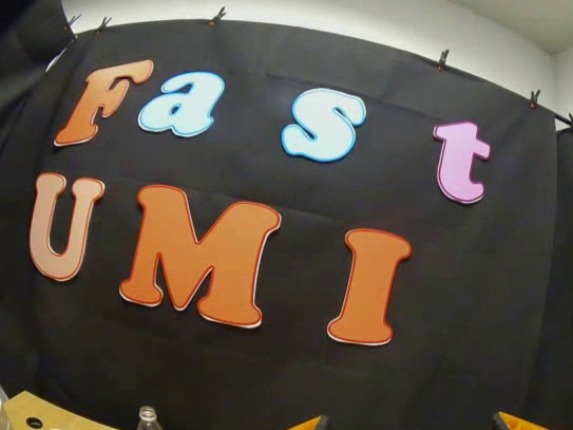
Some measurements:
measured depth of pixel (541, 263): 84.3 cm
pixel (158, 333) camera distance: 76.6 cm
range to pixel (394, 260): 82.1 cm
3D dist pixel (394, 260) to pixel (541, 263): 52.9 cm
